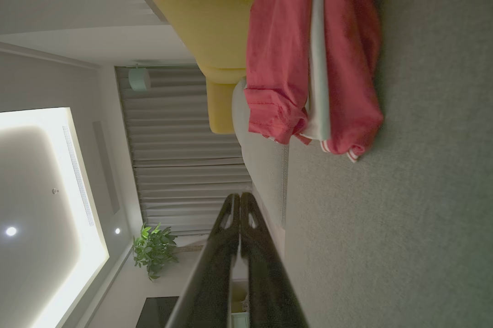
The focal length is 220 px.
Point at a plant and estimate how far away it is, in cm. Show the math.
Location: (153, 246)
Endpoints: (154, 228), (157, 278)
Apparent size = √((157 − 154)² + (278 − 228)²) = 50 px
Actual size ≈ 75.1 cm
Depth = focal length × actual size ÷ apparent size = 220 × 75.1 ÷ 50 = 330.4 cm
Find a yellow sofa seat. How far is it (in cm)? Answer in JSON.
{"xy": [208, 22], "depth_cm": 56.4}
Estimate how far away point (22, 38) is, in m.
1.598
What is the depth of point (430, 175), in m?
0.119
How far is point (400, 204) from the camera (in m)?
0.139
